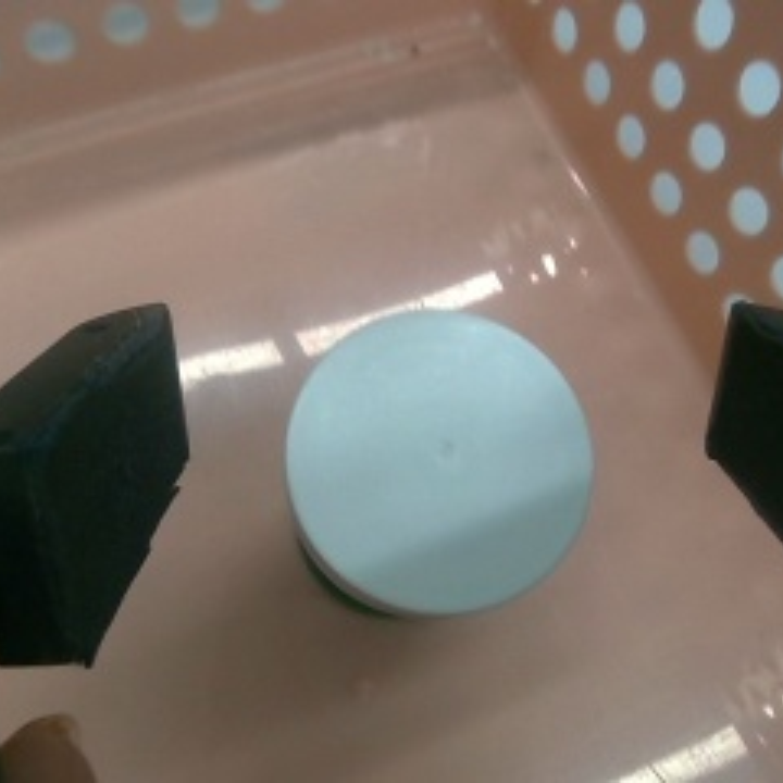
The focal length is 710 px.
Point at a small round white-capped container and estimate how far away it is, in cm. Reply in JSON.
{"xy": [438, 468], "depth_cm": 9.0}
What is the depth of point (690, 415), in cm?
15.7
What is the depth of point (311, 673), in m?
0.13
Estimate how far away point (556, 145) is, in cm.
17.2
